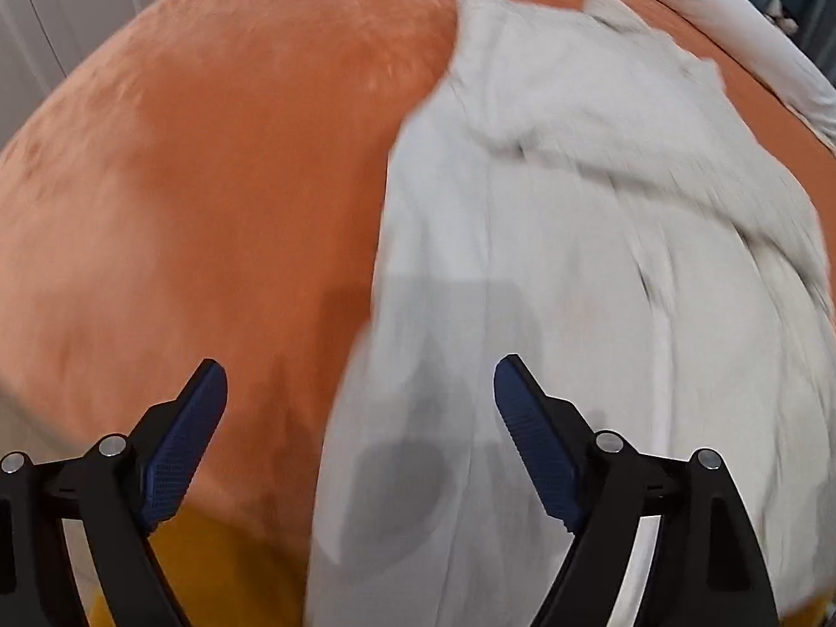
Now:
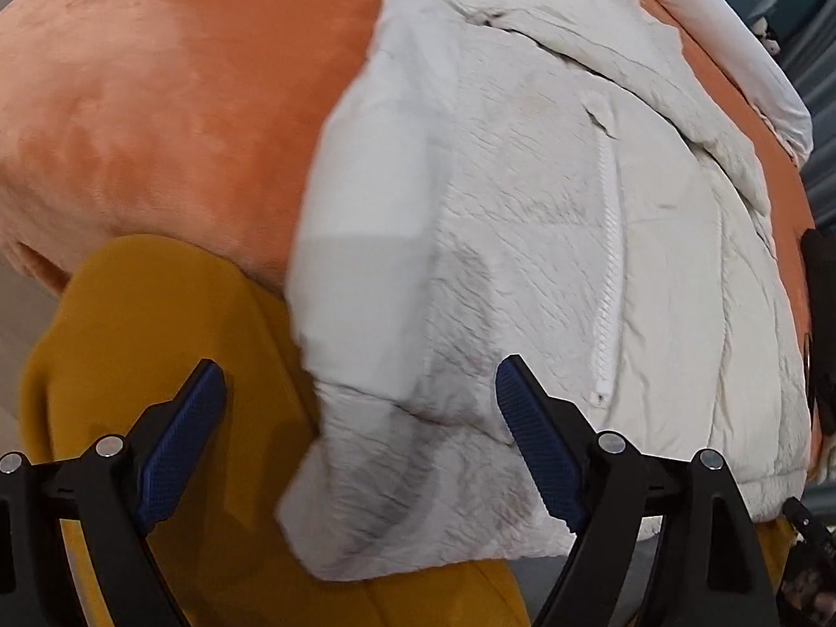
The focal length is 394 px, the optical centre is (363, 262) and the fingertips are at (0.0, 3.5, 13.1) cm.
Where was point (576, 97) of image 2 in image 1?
[628, 252]
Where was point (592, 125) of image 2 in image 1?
[647, 304]
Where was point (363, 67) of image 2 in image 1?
[373, 279]
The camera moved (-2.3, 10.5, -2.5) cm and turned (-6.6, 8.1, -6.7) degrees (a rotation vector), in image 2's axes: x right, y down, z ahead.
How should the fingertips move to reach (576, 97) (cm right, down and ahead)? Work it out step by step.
In image 1: (628, 252)
Lens distortion: too large to triangulate
Estimated depth ≈ 21.7 cm
Right of the camera ≈ 14.2 cm
Down from the camera ≈ -11.0 cm
Offset = (right, down, depth) - fingertips = (14.2, -11.0, 21.7) - (0.0, 3.5, 13.1) = (14.2, -14.5, 8.6) cm
Is that point where the fingertips would close? no
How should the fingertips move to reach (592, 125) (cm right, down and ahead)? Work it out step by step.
In image 1: (647, 304)
Lens distortion: too large to triangulate
Estimated depth ≈ 20.7 cm
Right of the camera ≈ 14.5 cm
Down from the camera ≈ -8.6 cm
Offset = (right, down, depth) - fingertips = (14.5, -8.6, 20.7) - (0.0, 3.5, 13.1) = (14.5, -12.1, 7.6) cm
Is that point where the fingertips would close? no
